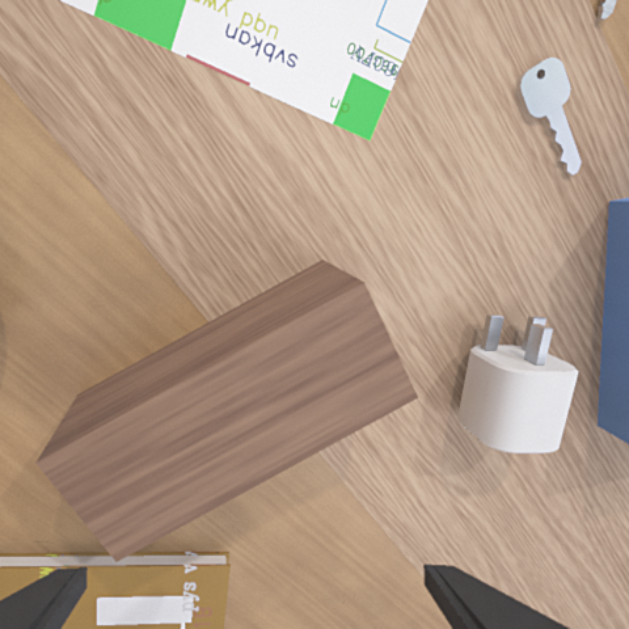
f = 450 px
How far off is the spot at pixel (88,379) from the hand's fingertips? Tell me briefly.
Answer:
That's about 13.4 centimetres.
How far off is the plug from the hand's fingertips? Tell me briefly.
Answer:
That's about 14.7 centimetres.
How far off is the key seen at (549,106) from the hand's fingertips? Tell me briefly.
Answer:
That's about 22.0 centimetres.
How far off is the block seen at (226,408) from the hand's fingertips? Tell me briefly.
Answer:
That's about 6.3 centimetres.
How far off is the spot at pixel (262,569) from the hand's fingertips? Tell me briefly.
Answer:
That's about 16.5 centimetres.
